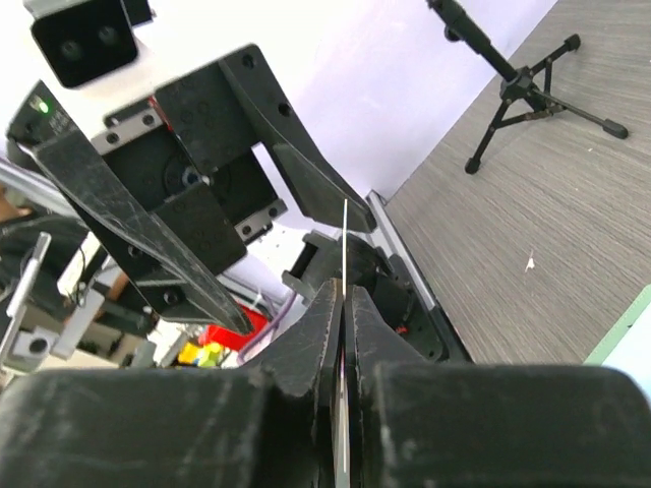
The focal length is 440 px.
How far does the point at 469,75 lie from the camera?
691mm

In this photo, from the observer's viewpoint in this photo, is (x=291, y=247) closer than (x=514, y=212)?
No

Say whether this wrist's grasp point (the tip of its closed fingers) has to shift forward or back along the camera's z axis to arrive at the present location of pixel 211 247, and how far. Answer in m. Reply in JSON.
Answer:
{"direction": "forward", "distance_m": 0.097}

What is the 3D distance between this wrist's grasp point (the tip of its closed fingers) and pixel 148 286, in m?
0.119

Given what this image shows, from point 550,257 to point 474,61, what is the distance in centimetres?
42.4

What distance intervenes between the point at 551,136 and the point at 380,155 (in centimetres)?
32.1

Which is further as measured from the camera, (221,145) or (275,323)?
(275,323)

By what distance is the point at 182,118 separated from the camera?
23.1cm

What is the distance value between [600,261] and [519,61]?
14.70 inches

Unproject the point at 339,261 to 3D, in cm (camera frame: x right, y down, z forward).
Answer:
(1.4, 1.8, 43.7)

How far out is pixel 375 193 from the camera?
0.776m

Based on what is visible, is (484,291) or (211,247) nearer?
(211,247)

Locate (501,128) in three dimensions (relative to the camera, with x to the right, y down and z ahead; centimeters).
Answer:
(22.7, -14.8, 55.2)

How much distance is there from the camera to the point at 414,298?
505mm

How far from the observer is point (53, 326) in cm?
74.8

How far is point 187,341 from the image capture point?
1.343 metres

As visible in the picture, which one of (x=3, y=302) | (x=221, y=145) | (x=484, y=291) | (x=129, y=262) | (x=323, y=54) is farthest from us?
(x=323, y=54)

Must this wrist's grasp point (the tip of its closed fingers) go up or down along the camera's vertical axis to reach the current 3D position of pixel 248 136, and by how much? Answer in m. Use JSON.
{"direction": "up", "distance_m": 0.077}

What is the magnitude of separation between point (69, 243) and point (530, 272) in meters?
0.689

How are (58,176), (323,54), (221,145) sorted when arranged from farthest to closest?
(323,54) > (221,145) > (58,176)

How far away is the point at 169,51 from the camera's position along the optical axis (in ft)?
2.077

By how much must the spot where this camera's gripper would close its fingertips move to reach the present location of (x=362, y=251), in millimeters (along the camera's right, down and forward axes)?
(33, -9, 305)

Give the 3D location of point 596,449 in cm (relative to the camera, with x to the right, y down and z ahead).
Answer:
(1.9, 1.4, 2.9)

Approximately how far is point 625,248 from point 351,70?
0.476m

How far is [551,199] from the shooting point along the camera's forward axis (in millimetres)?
420

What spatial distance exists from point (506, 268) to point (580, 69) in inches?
10.10

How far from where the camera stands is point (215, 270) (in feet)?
0.820
